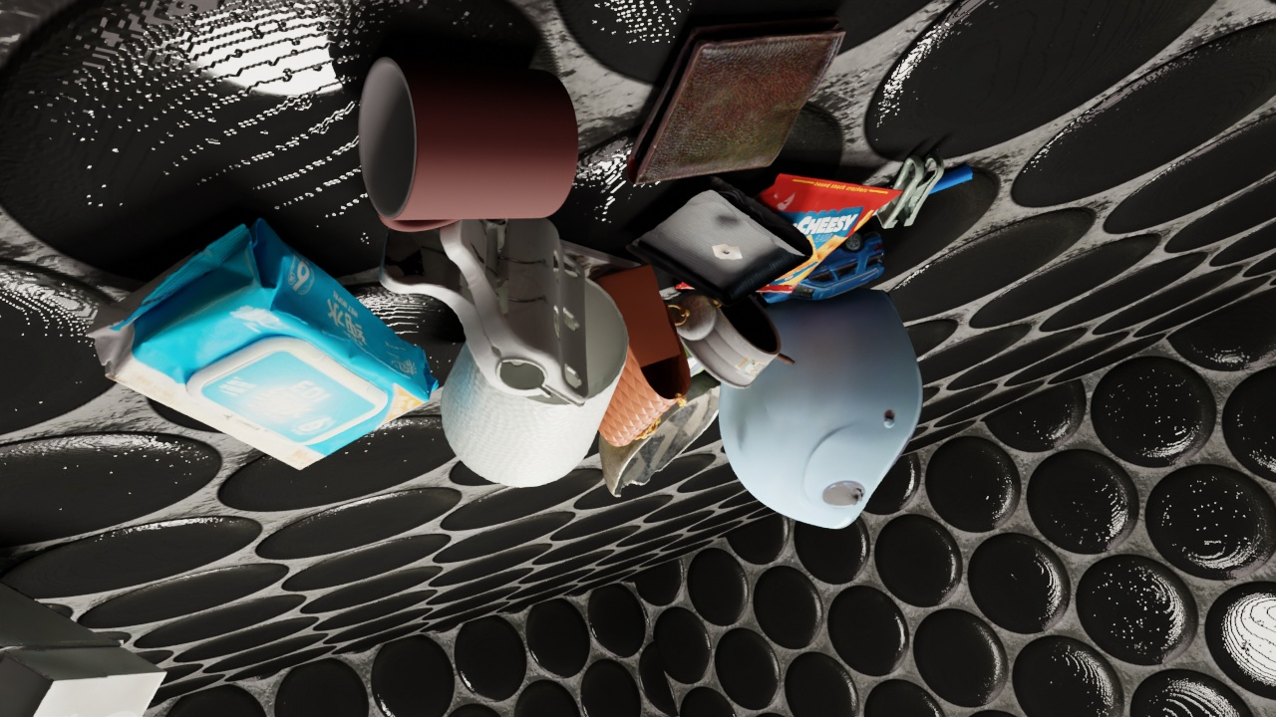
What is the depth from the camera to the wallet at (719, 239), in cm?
67.7
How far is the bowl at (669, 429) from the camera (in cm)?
102.4
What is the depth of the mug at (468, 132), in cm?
45.3
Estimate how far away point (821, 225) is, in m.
0.712
